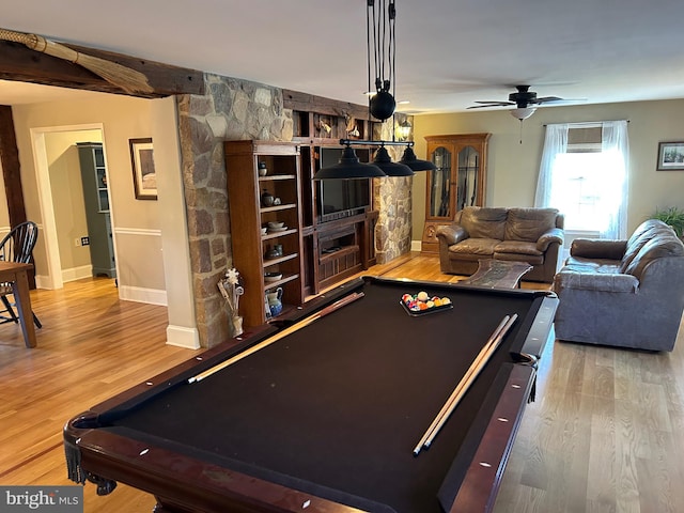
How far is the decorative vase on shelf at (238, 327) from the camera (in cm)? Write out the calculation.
Opposite edges: (236, 315), (237, 336)
Real size ≈ 18.6 cm
Size in the image = √((237 − 236)² + (336 − 315)²) = 21 px
Focal length ≈ 480 px
Distance = focal length × real size / size in the image = 480 × 18.6 / 21 = 425.1 cm
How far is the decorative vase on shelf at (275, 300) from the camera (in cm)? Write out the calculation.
Opposite edges: (275, 288), (275, 316)
Real size ≈ 28.6 cm
Size in the image = 316 − 288 = 28 px
Distance = focal length × real size / size in the image = 480 × 28.6 / 28 = 490.3 cm
